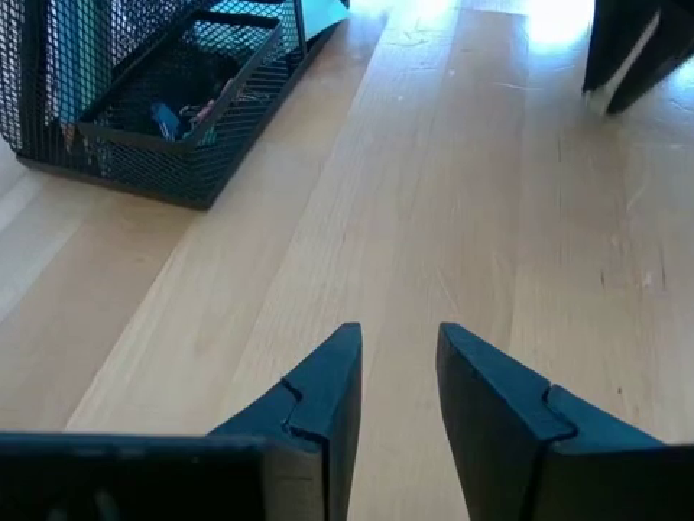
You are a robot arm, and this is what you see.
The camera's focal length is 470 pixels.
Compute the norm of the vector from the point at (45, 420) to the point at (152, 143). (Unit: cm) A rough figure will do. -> 11 centimetres.
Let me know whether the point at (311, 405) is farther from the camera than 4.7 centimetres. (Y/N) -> Y.
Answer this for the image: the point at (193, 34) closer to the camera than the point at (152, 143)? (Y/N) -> N.
